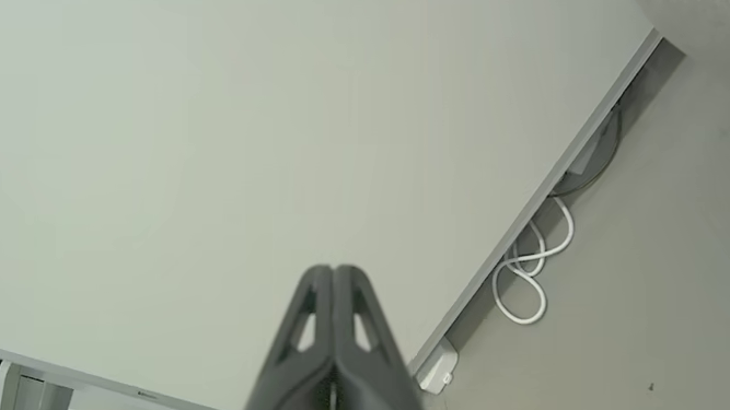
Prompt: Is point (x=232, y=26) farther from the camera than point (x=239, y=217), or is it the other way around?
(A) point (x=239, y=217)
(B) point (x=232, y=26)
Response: (A) point (x=239, y=217)

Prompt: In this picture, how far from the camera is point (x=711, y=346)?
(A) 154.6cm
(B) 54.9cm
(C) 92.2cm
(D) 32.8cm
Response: (B) 54.9cm

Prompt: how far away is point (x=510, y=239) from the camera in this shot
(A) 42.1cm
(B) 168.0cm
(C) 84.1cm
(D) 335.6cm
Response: (C) 84.1cm

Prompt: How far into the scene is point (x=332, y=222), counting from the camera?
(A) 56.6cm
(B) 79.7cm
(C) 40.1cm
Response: (B) 79.7cm

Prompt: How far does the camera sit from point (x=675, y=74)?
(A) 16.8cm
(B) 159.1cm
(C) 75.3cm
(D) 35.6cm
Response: (C) 75.3cm

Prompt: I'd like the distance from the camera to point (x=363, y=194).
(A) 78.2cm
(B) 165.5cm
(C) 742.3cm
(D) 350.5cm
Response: (A) 78.2cm

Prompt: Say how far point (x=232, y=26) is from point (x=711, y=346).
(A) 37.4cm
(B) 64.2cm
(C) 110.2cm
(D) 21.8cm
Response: (B) 64.2cm

